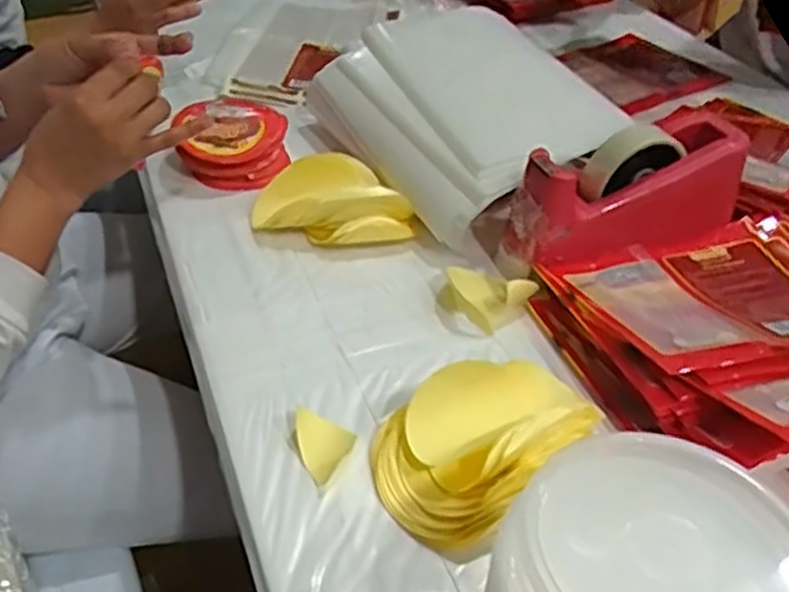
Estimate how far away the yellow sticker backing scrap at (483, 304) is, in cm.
60.8
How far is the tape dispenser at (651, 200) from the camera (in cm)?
62.6
